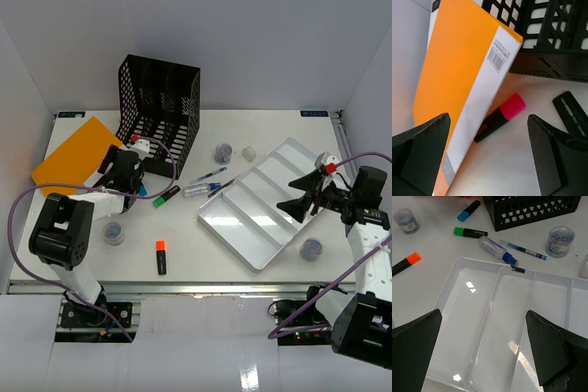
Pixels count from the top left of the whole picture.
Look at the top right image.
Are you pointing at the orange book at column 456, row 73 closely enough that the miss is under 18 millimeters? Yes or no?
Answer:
No
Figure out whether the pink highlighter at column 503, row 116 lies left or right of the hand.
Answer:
Right
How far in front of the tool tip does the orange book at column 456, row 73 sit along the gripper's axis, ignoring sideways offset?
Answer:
0.071 meters
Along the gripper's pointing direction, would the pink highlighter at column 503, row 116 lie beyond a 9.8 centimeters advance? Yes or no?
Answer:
No
